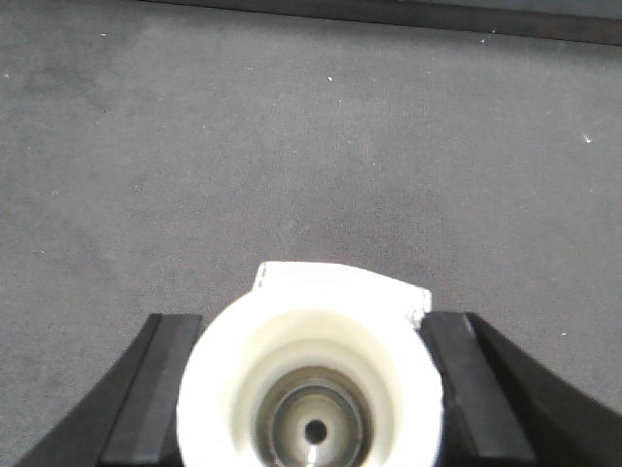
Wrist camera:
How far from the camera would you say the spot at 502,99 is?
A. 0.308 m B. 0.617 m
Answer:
B
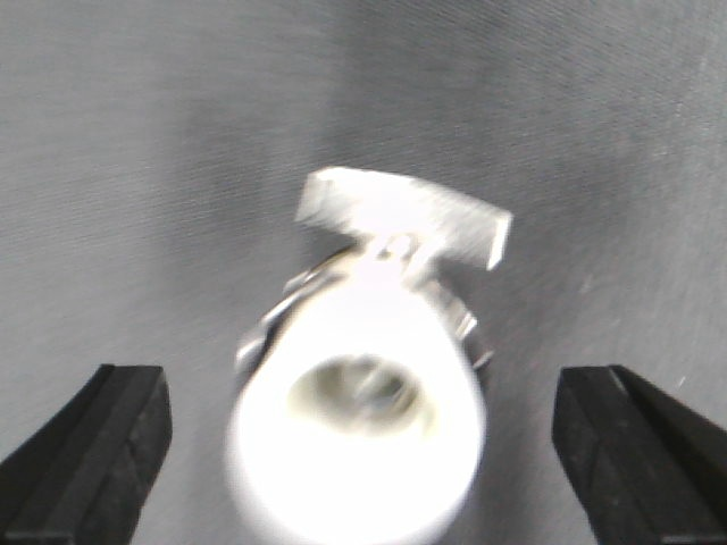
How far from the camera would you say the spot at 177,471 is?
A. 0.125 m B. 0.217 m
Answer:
B
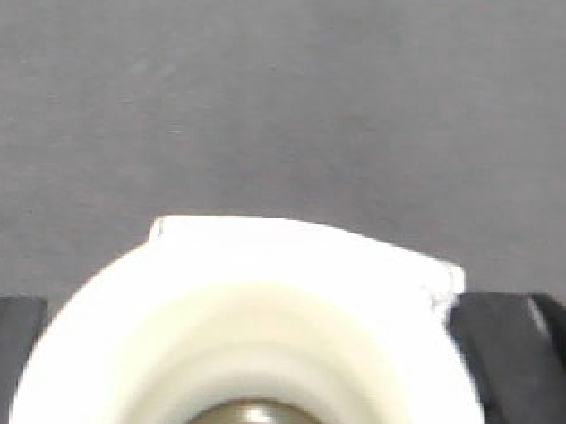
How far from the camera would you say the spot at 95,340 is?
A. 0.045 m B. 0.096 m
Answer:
B
